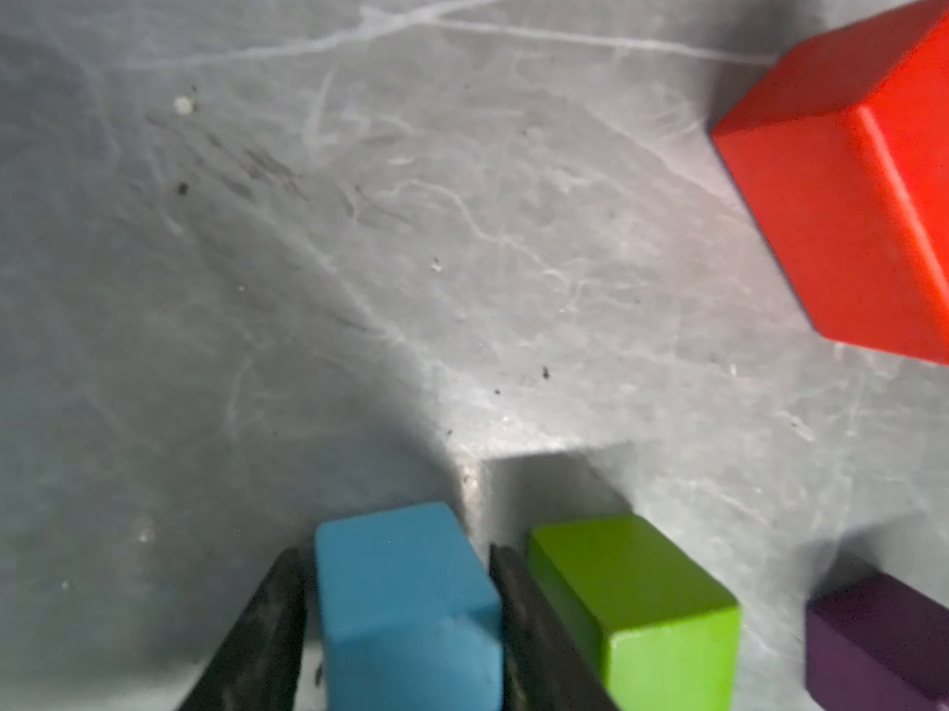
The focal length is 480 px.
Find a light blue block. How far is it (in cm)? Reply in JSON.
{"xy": [406, 589], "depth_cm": 7.8}
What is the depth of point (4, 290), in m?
0.08
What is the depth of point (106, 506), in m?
0.09
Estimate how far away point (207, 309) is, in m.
0.09
